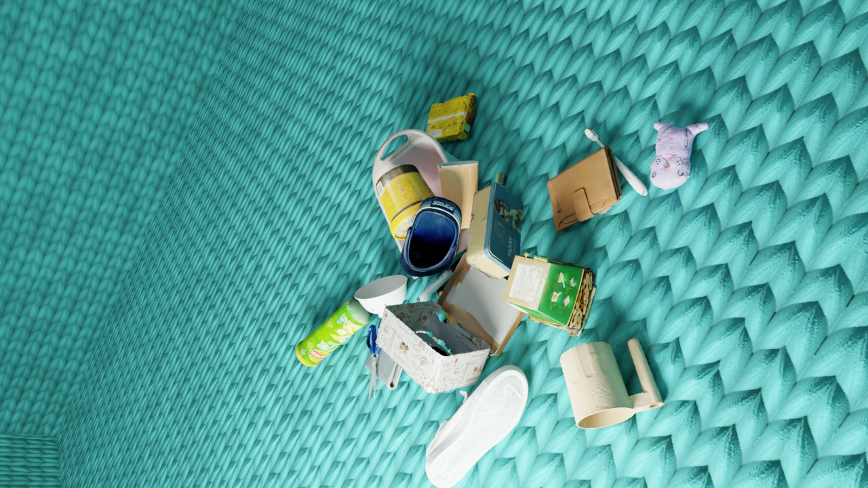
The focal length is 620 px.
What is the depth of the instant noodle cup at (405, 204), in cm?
124.1
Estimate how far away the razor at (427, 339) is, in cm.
124.4
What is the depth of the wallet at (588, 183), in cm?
104.9
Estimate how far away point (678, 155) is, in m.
0.919
